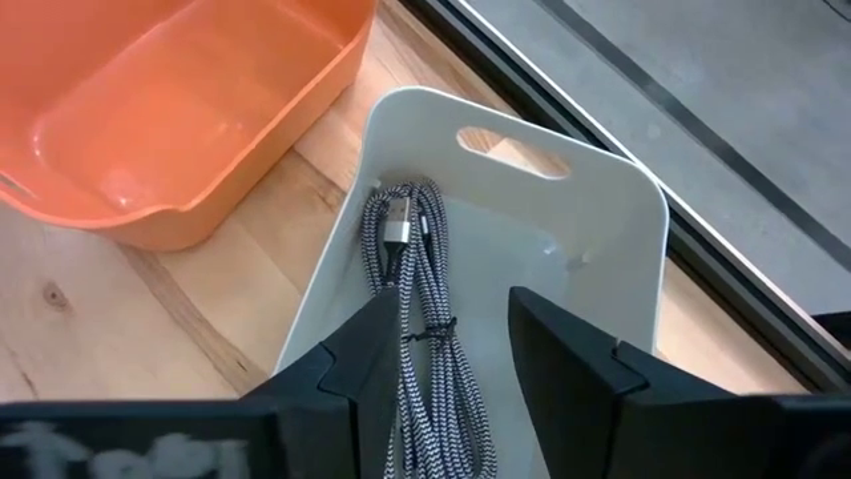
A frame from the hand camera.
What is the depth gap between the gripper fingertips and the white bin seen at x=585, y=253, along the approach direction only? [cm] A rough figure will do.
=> approx. 12 cm
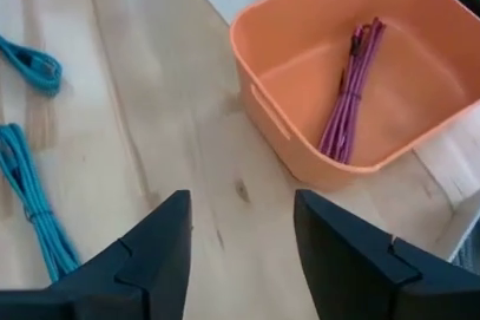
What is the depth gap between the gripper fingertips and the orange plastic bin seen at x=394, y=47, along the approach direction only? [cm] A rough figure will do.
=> approx. 27 cm
